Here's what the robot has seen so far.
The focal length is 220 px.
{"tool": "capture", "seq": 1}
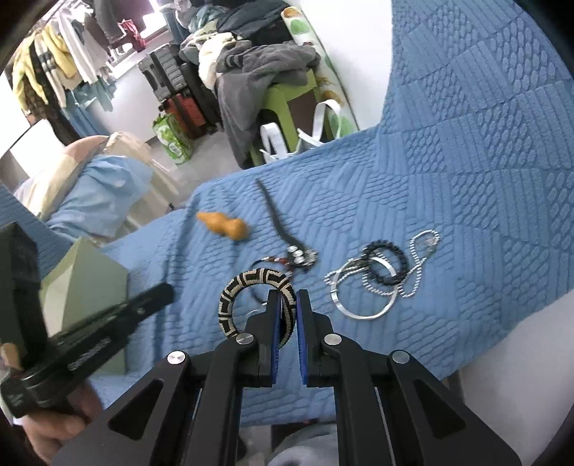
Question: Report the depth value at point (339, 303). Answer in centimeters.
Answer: Point (339, 303) sits 19.9 centimetres from the camera.

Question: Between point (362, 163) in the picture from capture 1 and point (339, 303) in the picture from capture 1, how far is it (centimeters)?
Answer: Measured in 3D, the distance from point (339, 303) in the picture from capture 1 to point (362, 163) in the picture from capture 1 is 21.0 centimetres.

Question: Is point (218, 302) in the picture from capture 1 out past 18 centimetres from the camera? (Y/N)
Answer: Y.

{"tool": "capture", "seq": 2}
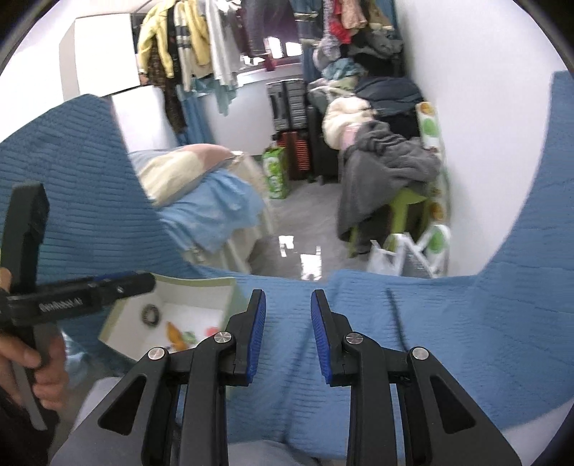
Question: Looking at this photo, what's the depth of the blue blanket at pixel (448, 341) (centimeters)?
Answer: The range from the camera to the blue blanket at pixel (448, 341) is 28.0 centimetres.

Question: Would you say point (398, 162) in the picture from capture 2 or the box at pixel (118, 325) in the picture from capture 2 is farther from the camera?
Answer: Between point (398, 162) in the picture from capture 2 and the box at pixel (118, 325) in the picture from capture 2, the more distant from the lens is point (398, 162) in the picture from capture 2.

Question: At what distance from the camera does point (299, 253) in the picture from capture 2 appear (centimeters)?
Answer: The distance from the camera to point (299, 253) in the picture from capture 2 is 111.9 centimetres.

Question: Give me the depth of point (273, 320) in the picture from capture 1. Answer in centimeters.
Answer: Looking through the camera, point (273, 320) in the picture from capture 1 is about 9.3 centimetres away.

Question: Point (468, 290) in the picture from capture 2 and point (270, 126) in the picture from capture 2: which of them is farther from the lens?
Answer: Of point (468, 290) in the picture from capture 2 and point (270, 126) in the picture from capture 2, the more distant from the viewpoint is point (270, 126) in the picture from capture 2.

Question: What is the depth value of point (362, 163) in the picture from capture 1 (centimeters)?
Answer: From the lens, point (362, 163) in the picture from capture 1 is about 30.0 centimetres away.

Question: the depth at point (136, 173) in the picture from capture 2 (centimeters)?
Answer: Judging by eye, point (136, 173) in the picture from capture 2 is 37.7 centimetres from the camera.

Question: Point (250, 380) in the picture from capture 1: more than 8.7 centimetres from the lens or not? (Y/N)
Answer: N.

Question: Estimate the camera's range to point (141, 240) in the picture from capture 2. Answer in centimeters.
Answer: Point (141, 240) in the picture from capture 2 is at a depth of 40.2 centimetres.

